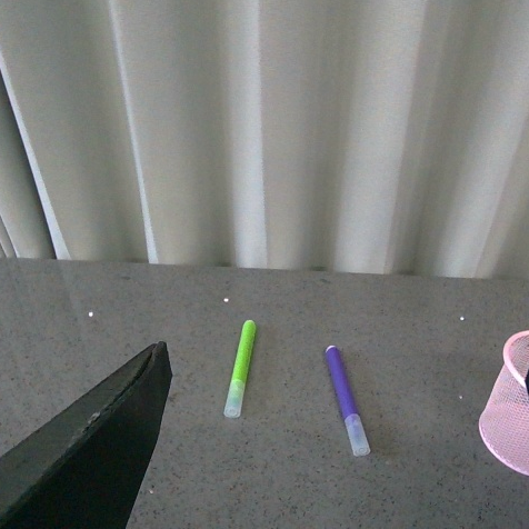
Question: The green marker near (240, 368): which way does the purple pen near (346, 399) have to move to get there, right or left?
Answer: left

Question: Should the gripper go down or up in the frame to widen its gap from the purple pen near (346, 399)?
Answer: up

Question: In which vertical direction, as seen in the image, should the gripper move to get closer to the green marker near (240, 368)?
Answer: down

